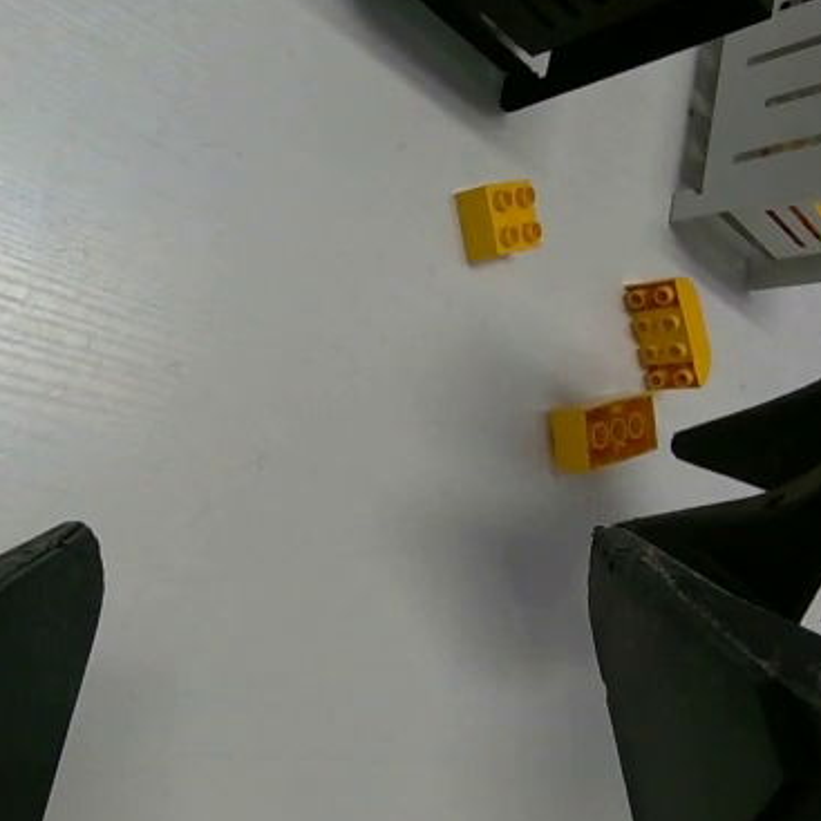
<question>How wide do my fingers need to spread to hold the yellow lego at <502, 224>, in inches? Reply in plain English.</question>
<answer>1.4 inches wide.</answer>
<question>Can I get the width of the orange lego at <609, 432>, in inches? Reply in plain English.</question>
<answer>About 1.2 inches across.</answer>
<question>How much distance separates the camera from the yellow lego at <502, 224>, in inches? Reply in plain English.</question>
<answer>Roughly 15.5 inches from the viewpoint.</answer>
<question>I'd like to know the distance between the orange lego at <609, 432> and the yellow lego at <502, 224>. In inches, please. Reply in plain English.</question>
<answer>I get 4.8 inches.</answer>
